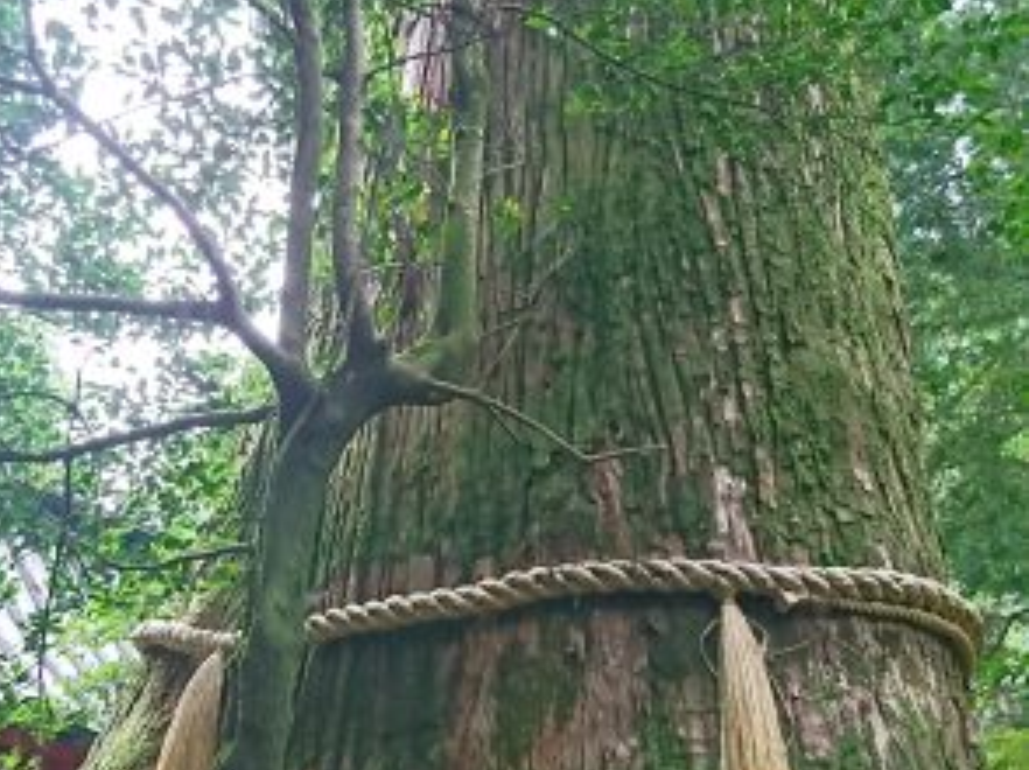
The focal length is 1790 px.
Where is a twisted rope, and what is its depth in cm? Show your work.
Position in the image: (624, 582)
Edges: (134, 638), (953, 589)
Size in the image = sqrt((953 - 134)^2 + (638 - 589)^2) = 820 px
True size: about 209.8 cm
Depth = focal length * true size / size in the image = 1790 * 209.8 / 820 = 458.0 cm
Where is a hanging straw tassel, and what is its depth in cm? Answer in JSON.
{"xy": [747, 712], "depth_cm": 421.5}
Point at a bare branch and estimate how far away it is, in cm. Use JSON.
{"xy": [355, 36], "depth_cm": 412.3}
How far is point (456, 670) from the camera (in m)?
4.663
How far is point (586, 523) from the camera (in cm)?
477.5
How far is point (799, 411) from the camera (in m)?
5.011
